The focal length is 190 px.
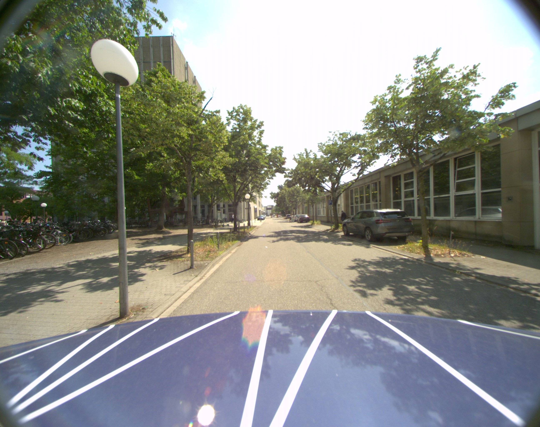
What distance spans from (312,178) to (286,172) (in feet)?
10.5

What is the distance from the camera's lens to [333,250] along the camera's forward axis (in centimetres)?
865

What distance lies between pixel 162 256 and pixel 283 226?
18.2 meters

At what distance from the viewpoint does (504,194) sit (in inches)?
273

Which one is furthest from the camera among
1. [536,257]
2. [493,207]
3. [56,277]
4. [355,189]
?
[355,189]

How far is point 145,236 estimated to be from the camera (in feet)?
47.2

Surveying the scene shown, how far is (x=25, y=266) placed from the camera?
249 inches

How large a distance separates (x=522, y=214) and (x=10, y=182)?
79.0 m

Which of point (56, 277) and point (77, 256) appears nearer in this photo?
point (56, 277)

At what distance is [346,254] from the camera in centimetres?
757

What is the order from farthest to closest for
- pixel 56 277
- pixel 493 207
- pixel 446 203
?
pixel 446 203, pixel 493 207, pixel 56 277

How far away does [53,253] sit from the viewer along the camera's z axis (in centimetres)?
824

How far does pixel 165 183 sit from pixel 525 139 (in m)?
20.3

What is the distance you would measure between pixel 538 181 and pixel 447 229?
12.2ft

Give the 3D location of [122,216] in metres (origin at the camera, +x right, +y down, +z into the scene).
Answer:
(-35.77, 0.25, 45.56)

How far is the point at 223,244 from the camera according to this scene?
9.85 meters

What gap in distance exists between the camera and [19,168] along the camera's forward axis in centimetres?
1749

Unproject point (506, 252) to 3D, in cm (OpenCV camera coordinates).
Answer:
(860, 133, 691)

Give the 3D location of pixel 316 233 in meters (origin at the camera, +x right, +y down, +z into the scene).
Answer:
(3.82, 1.52, 16.12)

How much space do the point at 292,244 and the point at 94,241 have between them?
12.5 m

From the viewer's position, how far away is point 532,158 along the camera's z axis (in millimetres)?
6446

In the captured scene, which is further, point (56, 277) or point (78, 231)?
point (78, 231)
